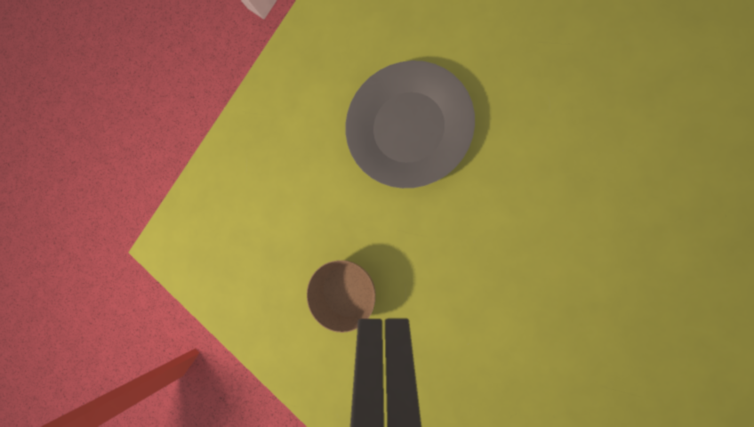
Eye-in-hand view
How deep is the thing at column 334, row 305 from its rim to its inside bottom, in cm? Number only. 4
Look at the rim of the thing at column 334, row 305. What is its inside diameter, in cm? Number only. 10
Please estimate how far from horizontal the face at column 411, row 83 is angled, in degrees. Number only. 22
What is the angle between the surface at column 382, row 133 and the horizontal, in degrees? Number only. 0
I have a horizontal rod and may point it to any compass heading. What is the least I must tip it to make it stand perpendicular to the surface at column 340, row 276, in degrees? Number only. 90
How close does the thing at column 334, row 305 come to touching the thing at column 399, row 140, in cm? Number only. 12
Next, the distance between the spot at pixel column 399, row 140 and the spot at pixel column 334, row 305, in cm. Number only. 28
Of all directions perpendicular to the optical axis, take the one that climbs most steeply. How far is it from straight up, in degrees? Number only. 79
